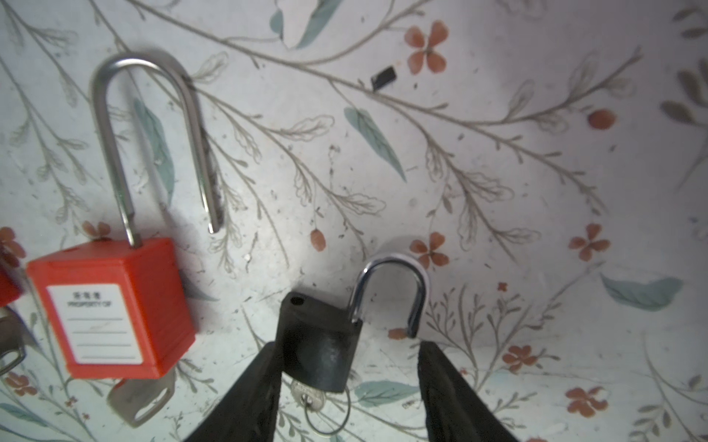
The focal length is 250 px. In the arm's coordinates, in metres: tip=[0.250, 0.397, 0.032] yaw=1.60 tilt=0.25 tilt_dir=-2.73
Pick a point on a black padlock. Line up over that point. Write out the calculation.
Black padlock: pixel (318, 329)
Where the gripper would land: (349, 355)
Offset right in the picture ≈ -0.011 m
Offset up in the picture ≈ 0.013 m
Picture right, in the arm's axes = (cos(yaw), sin(yaw)) = (cos(1.60), sin(1.60)) = (-0.029, 1.000)
Picture up, in the arm's axes = (-sin(yaw), cos(yaw)) = (-1.000, -0.029)
Move = offset right · picture right + offset up · picture up = -0.011 · (-0.029, 1.000) + 0.013 · (-1.000, -0.029) = (-0.013, -0.011) m
Goal = tip + move = (0.250, 0.397) + (-0.013, -0.011) = (0.237, 0.386) m
Distance to move = √((-0.013)² + (-0.011)²) = 0.017 m
Lined up to begin with (within 0.02 m)? 0.017 < 0.02, so yes
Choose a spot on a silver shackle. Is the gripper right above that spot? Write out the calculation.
Silver shackle: pixel (116, 63)
Where the gripper would land: (349, 355)
Offset right in the picture ≈ -0.073 m
Offset up in the picture ≈ 0.096 m
Picture right, in the arm's axes = (cos(yaw), sin(yaw)) = (cos(1.60), sin(1.60)) = (-0.029, 1.000)
Picture up, in the arm's axes = (-sin(yaw), cos(yaw)) = (-1.000, -0.029)
Move = offset right · picture right + offset up · picture up = -0.073 · (-0.029, 1.000) + 0.096 · (-1.000, -0.029) = (-0.094, -0.076) m
Goal = tip + move = (0.250, 0.397) + (-0.094, -0.076) = (0.156, 0.321) m
Distance to move = √((-0.094)² + (-0.076)²) = 0.121 m
Lined up (within 0.02 m)? 0.121 ≥ 0.02, so no
